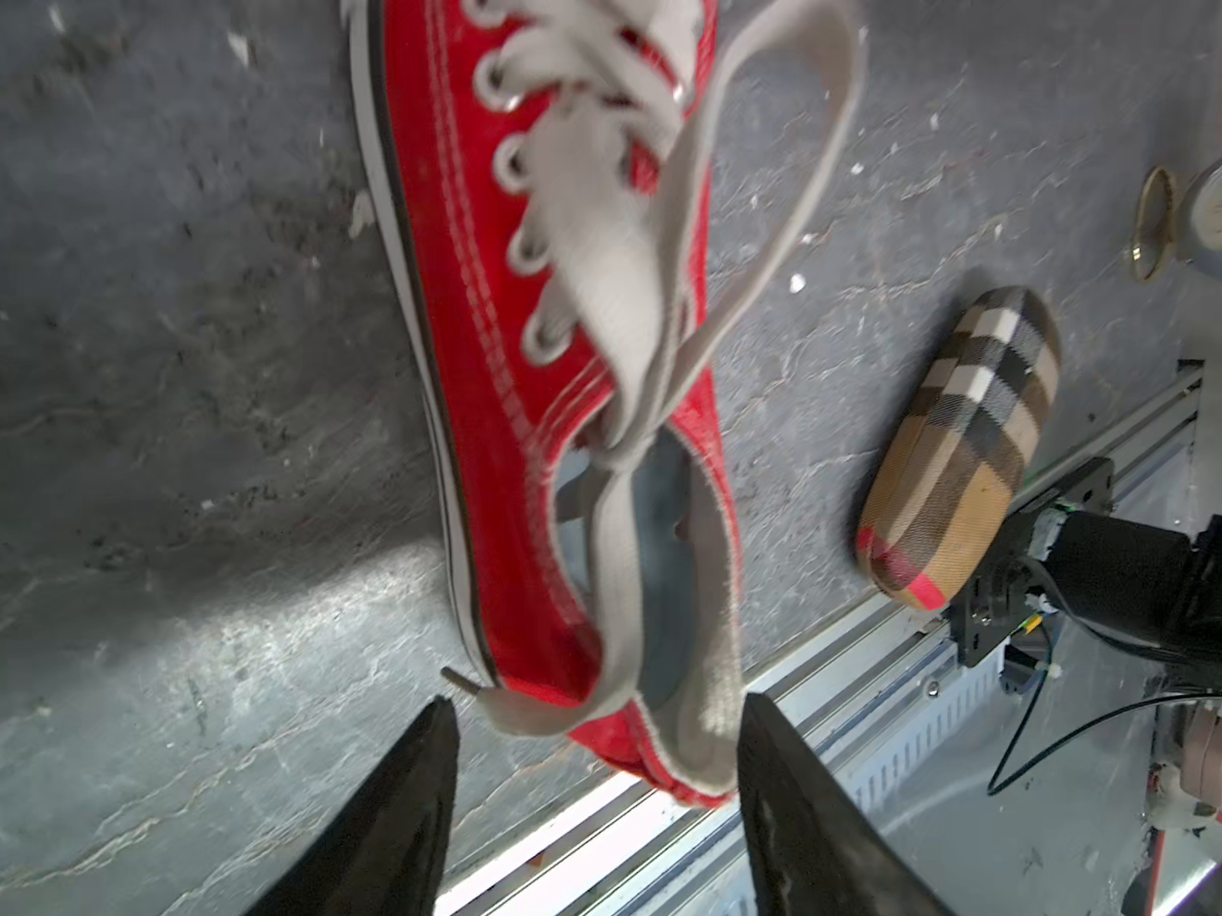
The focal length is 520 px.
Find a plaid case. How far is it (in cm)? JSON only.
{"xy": [950, 476], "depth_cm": 23.2}
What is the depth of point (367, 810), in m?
0.064
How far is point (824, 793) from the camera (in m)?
0.064
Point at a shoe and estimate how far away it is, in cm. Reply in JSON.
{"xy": [493, 264], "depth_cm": 9.9}
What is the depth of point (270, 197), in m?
0.122
